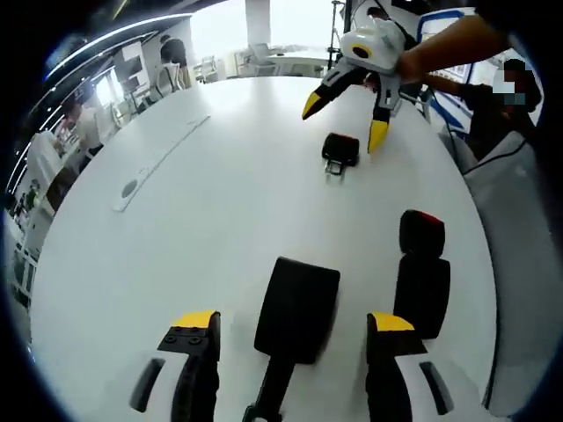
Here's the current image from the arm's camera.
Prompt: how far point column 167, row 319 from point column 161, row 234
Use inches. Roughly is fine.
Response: 4 inches

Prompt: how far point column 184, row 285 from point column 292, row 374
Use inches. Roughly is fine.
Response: 5 inches

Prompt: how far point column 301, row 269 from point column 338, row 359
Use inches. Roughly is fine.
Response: 3 inches

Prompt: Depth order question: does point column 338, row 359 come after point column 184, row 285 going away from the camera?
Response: No.

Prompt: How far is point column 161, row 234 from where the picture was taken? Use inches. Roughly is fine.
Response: It's 7 inches away.

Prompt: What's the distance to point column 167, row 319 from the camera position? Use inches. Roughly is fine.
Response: 5 inches, roughly.

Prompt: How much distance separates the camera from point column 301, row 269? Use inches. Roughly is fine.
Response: I'd estimate 5 inches.

